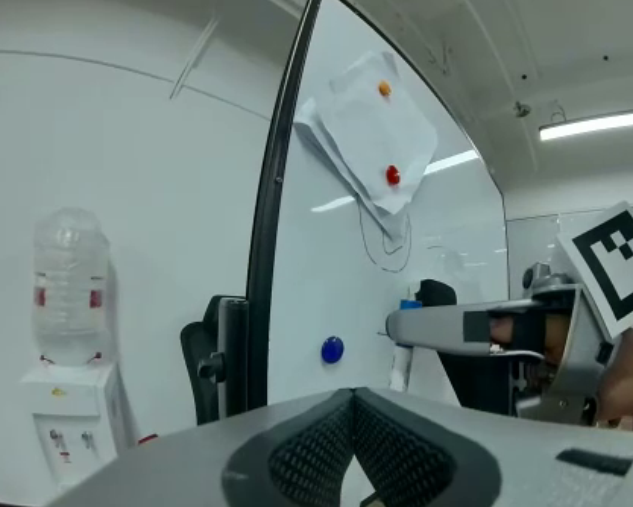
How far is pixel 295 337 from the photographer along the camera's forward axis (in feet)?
0.699

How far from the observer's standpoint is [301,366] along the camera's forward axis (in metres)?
0.212

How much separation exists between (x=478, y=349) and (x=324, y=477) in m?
0.108

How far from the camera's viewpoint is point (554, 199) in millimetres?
2212

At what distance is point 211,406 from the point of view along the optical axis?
0.767 metres

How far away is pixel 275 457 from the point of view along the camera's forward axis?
0.052 metres

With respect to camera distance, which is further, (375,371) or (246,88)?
(246,88)

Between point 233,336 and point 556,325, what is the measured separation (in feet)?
0.738

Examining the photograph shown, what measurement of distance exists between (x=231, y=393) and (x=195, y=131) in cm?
127.0

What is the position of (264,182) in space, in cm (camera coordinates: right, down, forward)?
(-4.9, -6.7, 21.4)

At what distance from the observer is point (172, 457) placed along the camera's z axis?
0.046 meters

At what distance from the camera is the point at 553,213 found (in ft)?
7.259

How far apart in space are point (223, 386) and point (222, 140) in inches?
49.82

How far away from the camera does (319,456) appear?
0.067m

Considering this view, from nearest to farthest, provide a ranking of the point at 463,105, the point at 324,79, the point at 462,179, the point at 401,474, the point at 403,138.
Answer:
1. the point at 401,474
2. the point at 324,79
3. the point at 403,138
4. the point at 462,179
5. the point at 463,105

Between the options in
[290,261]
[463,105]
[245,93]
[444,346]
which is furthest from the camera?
[463,105]

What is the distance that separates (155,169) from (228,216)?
1.320ft

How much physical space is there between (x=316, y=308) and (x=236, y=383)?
10.5cm

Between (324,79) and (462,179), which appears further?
(462,179)

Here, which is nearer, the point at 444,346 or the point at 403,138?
the point at 444,346

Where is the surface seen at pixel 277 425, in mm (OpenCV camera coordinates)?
(-15, 59, 66)

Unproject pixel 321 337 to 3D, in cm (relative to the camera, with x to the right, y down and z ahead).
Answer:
(0.4, 8.8, 23.0)

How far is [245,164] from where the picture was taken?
119.4 cm
